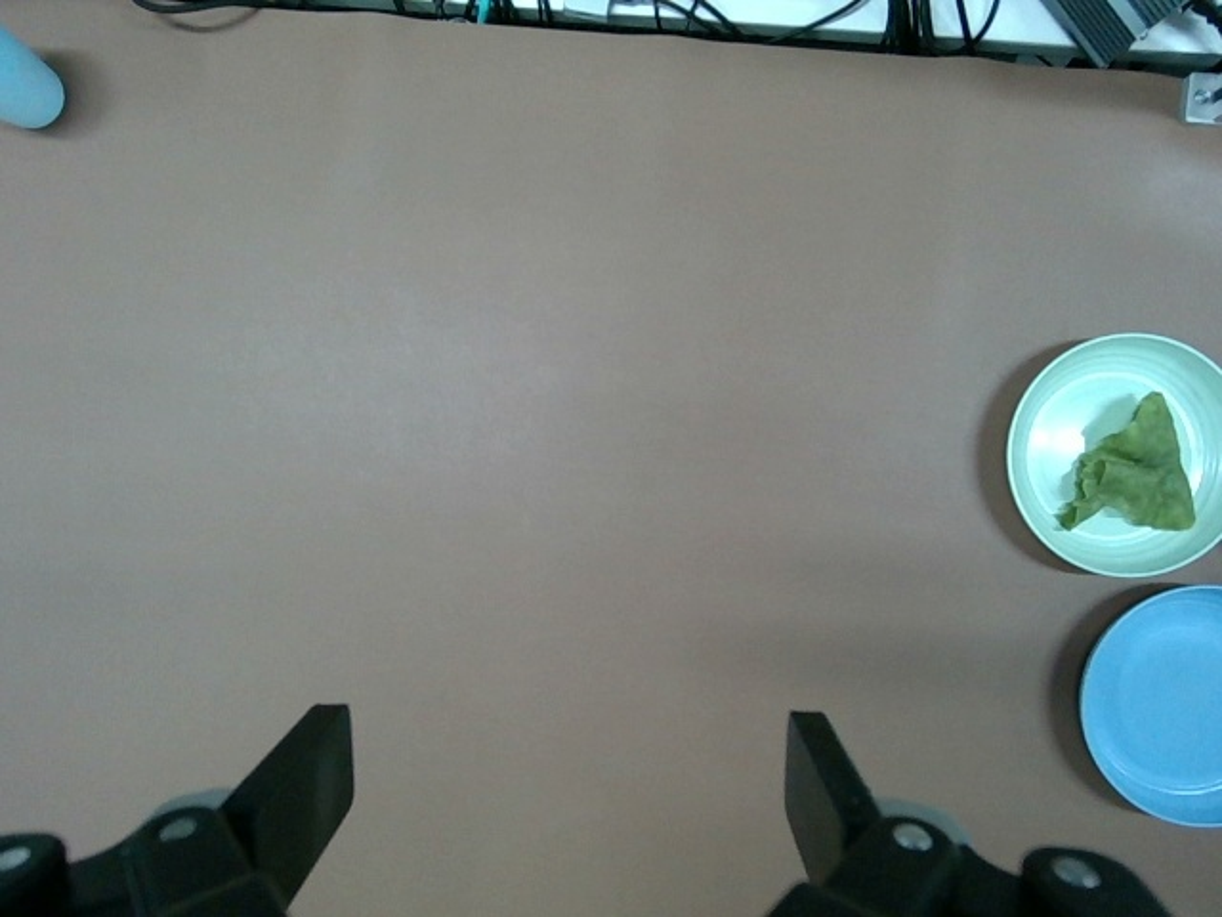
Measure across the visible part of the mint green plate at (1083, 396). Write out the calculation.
Real size ~ 19.7 cm
Edge pixels: (1114, 335), (1114, 575)
Size in the image = 575 - 335 = 240 px
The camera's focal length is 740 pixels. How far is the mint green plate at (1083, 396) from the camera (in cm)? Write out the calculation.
Depth = focal length * real size / size in the image = 740 * 19.7 / 240 = 60.7 cm
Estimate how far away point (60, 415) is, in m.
0.643
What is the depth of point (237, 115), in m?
0.636
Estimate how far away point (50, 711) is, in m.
0.646
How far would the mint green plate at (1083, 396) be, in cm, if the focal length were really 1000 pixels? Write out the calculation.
Depth = focal length * real size / size in the image = 1000 * 19.7 / 240 = 82.1 cm
